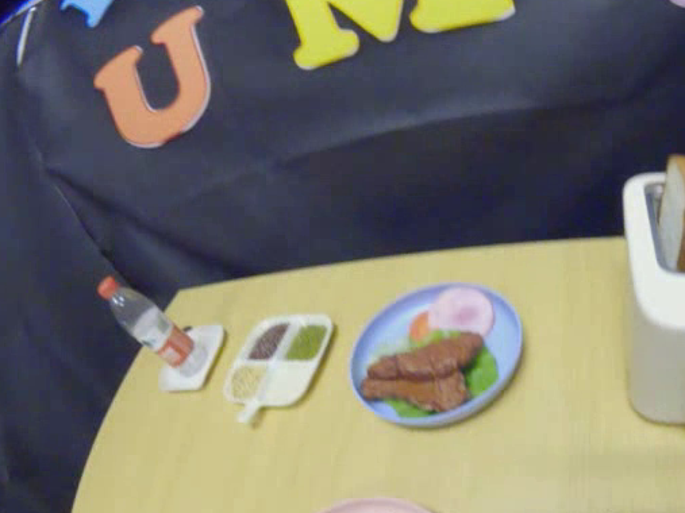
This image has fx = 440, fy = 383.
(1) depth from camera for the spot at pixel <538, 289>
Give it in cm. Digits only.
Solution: 49.4
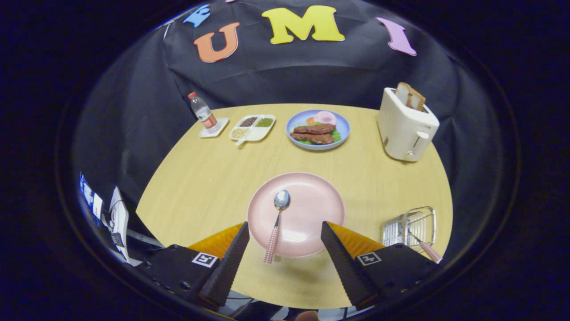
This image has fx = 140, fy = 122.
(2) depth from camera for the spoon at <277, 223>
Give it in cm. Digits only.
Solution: 26.2
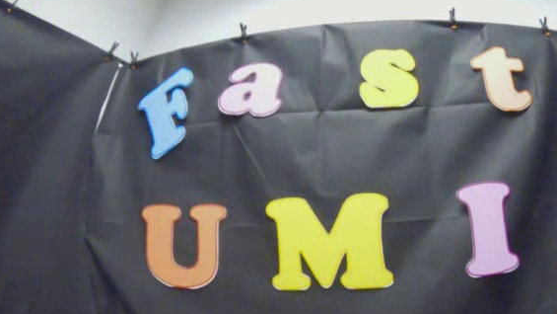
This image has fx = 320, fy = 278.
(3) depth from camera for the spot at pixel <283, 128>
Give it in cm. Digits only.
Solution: 98.9
